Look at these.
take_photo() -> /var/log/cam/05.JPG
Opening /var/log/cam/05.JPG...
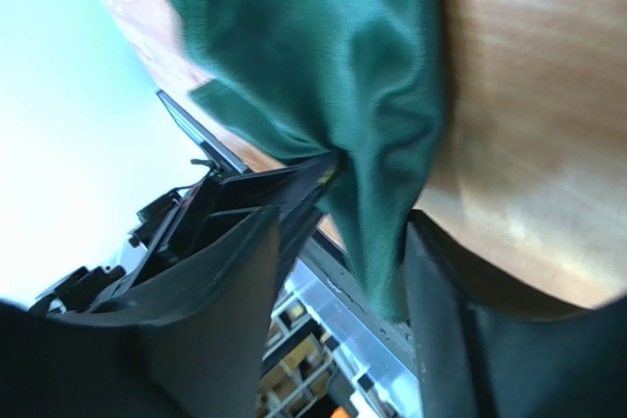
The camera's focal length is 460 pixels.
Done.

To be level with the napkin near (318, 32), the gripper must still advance 5 centimeters.
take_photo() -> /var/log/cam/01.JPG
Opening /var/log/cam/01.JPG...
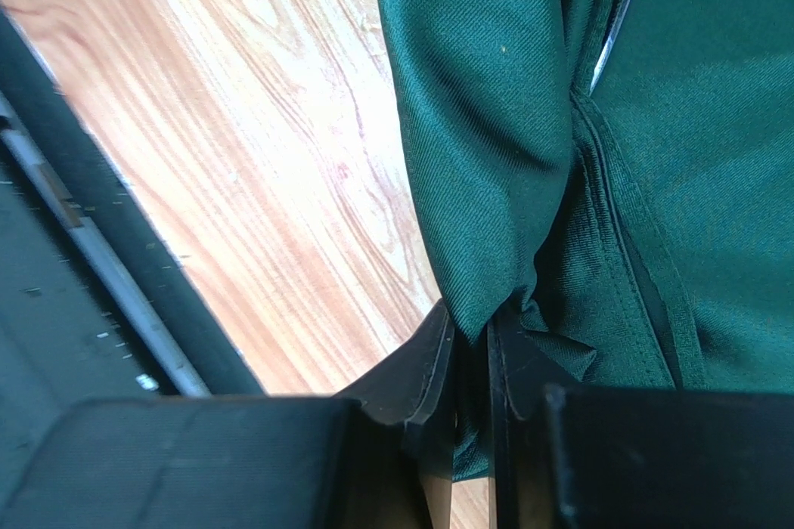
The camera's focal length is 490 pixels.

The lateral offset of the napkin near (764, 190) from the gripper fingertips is 9 centimeters to the right.
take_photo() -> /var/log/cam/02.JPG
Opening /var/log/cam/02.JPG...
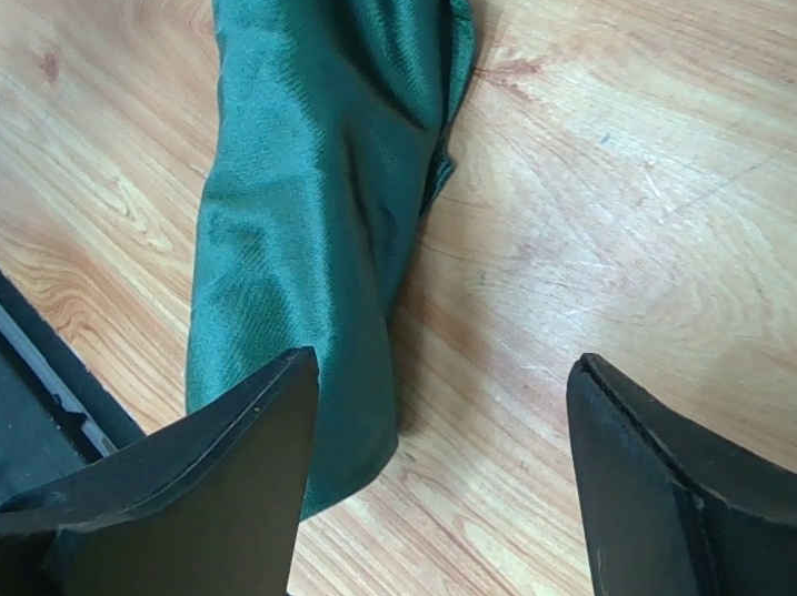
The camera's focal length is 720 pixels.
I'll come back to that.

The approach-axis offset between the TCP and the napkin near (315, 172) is 8 centimeters.
